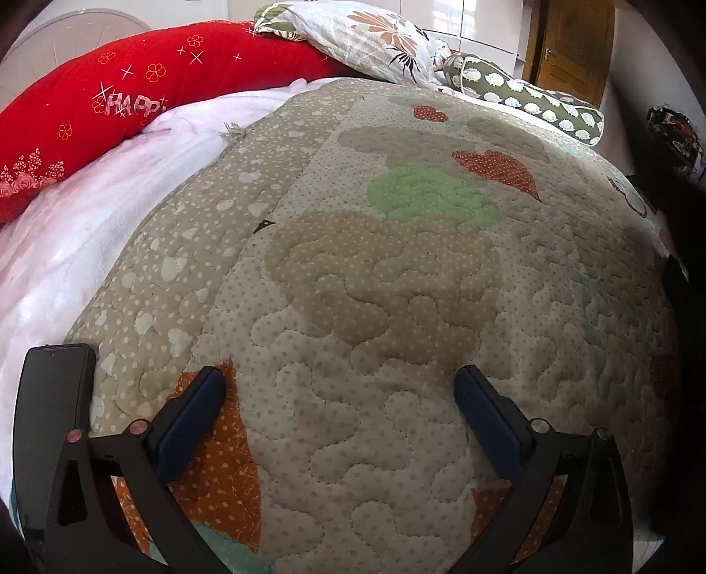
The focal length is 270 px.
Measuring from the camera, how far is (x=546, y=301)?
12.0 centimetres

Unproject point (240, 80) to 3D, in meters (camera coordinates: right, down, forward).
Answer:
(-0.186, -0.391, 0.375)

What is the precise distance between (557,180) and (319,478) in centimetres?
34.4

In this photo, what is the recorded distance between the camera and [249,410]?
92 millimetres

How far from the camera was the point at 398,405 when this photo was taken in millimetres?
94

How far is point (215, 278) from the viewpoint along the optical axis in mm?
130

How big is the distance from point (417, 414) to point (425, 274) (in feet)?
0.225

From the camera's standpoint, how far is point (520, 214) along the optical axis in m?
0.168

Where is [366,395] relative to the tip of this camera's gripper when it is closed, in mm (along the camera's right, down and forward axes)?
(10, 5, -34)

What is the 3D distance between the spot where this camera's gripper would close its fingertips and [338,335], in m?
0.024

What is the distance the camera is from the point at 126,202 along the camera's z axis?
18.8cm

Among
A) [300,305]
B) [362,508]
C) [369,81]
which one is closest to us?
[362,508]

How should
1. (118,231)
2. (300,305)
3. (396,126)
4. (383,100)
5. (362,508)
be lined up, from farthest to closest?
(383,100)
(396,126)
(118,231)
(300,305)
(362,508)

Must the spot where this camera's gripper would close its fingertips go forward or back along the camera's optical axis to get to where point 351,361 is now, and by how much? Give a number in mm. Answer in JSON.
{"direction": "back", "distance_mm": 25}

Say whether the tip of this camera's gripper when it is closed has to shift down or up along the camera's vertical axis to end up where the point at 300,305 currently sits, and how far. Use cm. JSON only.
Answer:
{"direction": "up", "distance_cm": 2.7}

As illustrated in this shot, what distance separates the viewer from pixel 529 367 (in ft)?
0.326

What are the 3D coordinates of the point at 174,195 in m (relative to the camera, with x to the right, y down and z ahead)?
(-0.131, -0.074, 0.179)

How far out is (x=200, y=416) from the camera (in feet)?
0.262

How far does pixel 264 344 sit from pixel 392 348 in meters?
0.053

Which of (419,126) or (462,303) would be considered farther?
(419,126)

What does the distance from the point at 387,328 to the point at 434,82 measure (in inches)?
23.62

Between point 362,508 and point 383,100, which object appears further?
point 383,100

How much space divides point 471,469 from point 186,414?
0.337 feet

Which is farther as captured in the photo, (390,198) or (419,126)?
(419,126)

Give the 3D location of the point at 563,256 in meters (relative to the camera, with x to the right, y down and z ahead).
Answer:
(0.157, -0.023, 0.142)

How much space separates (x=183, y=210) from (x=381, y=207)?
138mm

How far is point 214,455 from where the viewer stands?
8.0 cm
